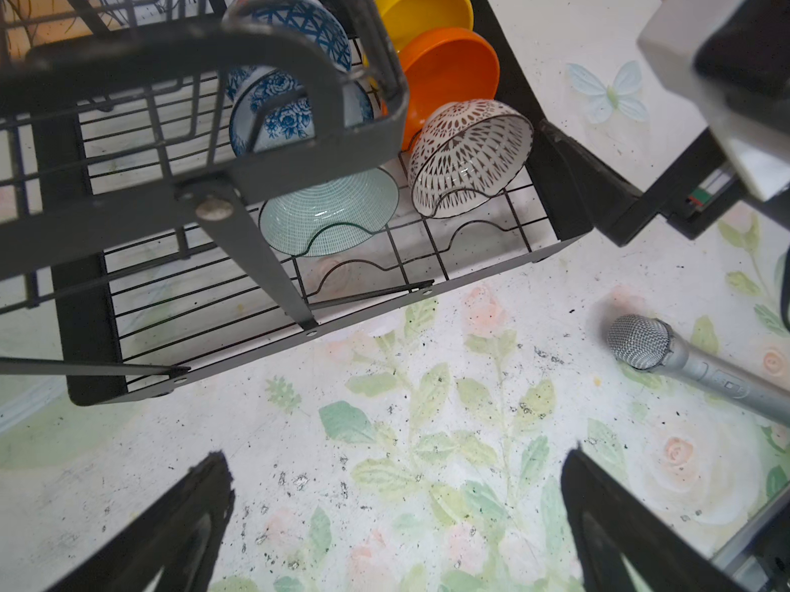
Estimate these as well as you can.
**Question:** which direction should the robot hand go, and how much, to face the yellow bowl at <415, 12> straight on
Options: 0.8 in right / 6.1 in up | 0.8 in right / 6.1 in down | 0.8 in left / 6.1 in up | 0.8 in left / 6.1 in down
**Answer:** 0.8 in right / 6.1 in up

**Question:** What lateral offset do the fingertips have to make up to be aligned with the orange bowl at <448, 60>?
Options: 2.0 in left | 2.0 in right
**Answer:** 2.0 in right

**Question:** Is the blue geometric bowl at <304, 14> on the gripper's right or left side?
Options: left | right
**Answer:** left

**Question:** How far vertically does the orange bowl at <448, 60> sit from the gripper's forward line, in the gripper's own frame?
Options: 4.6 in up | 4.6 in down
**Answer:** 4.6 in up

